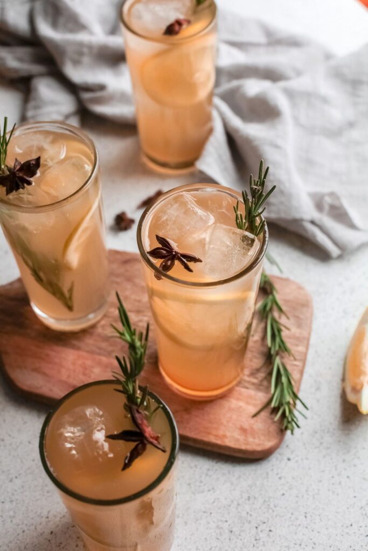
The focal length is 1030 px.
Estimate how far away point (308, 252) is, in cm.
80.9
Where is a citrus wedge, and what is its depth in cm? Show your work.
Position in the image: (78, 237)
Edge pixels: (66, 265), (98, 193)
Size in the image = sqrt((98 - 66)^2 + (265 - 193)^2) = 79 px
Physical size: about 5.2 cm
Depth = focal length * physical size / size in the image = 1030 * 5.2 / 79 = 67.8 cm
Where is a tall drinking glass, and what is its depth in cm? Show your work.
Position in the image: (202, 292)
Edge pixels: (195, 185), (205, 398)
Size in the image = sqrt((205 - 195)^2 + (398 - 185)^2) = 213 px
Physical size: about 13.2 cm
Depth = focal length * physical size / size in the image = 1030 * 13.2 / 213 = 63.8 cm
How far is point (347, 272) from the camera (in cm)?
79.4
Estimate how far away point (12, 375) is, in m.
0.711
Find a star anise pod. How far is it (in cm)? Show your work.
Position in the image: (137, 437)
Edge pixels: (129, 467), (138, 408)
Size in the image = sqrt((138 - 129)^2 + (467 - 408)^2) = 60 px
Physical size: about 3.3 cm
Depth = focal length * physical size / size in the image = 1030 * 3.3 / 60 = 56.6 cm
